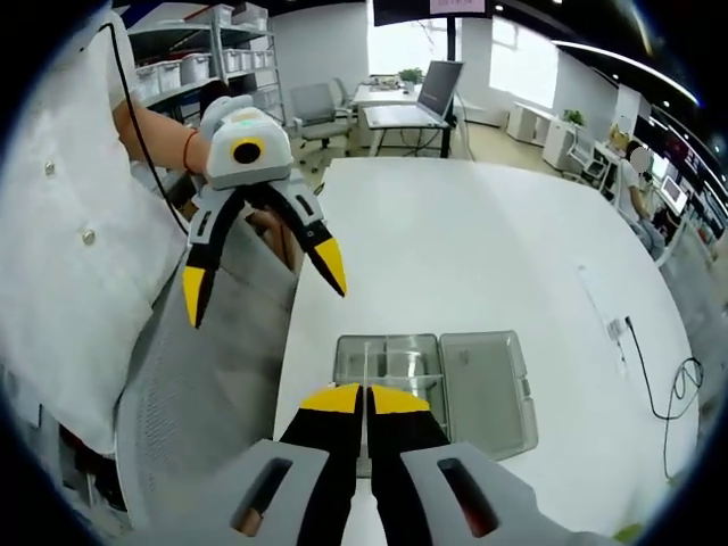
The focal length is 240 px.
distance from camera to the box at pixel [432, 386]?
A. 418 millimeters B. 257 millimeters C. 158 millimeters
B.
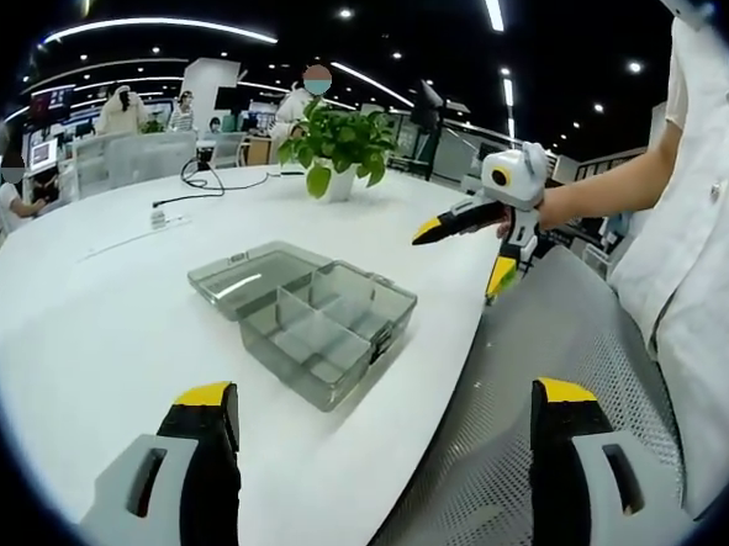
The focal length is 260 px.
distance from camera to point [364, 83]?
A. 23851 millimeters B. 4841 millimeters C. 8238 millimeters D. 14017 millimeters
B.
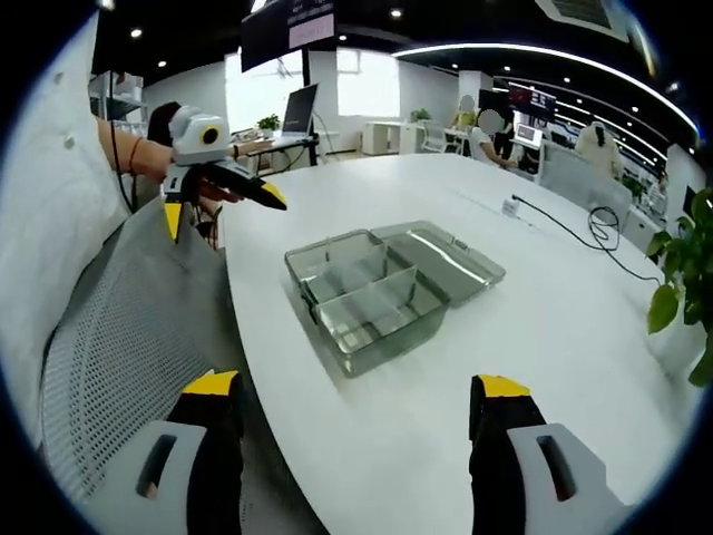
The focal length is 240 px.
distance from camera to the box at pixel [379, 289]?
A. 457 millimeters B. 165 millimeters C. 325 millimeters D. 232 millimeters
D.
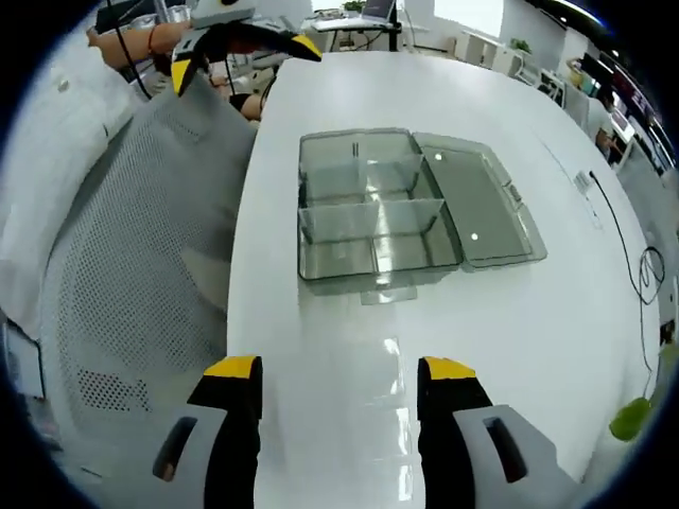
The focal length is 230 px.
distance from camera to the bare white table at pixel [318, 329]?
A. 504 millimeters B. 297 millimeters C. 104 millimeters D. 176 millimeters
D.
